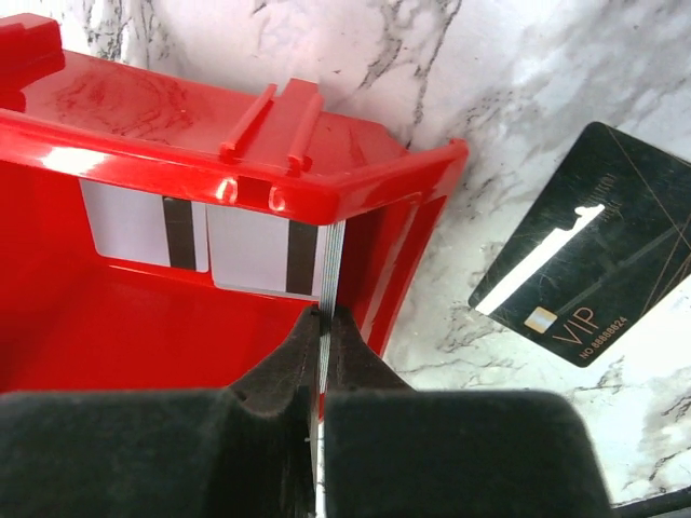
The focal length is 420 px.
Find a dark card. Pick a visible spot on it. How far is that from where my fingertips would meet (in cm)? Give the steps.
Where the fingertips would meet: pixel (332, 317), depth ≈ 14.9 cm
Dark card: pixel (598, 250), depth ≈ 14.7 cm
Forward = object depth − fingertip depth = 14.7 − 14.9 = -0.2 cm
Right of the fingertips ≈ 9.3 cm
Down from the fingertips ≈ -2.3 cm
Straight-line distance = √(forward² + right² + down²) = √((-0.2)² + 9.3² + (-2.3)²) = 9.6 cm
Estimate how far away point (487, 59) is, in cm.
13.3
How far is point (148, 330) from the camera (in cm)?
18.1
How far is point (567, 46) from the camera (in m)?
0.122
